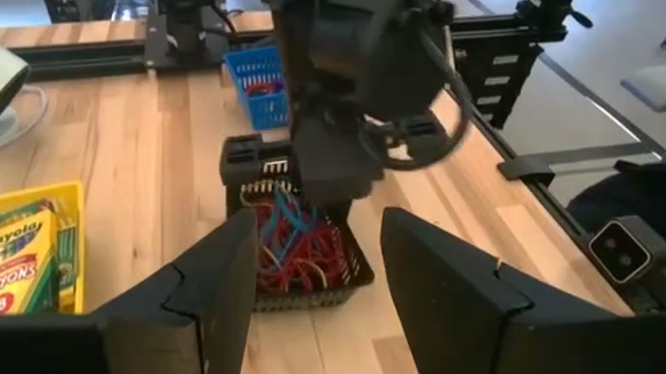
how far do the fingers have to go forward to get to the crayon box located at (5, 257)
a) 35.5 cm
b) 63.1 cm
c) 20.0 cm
c)
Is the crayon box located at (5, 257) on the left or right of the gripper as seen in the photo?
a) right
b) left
b)
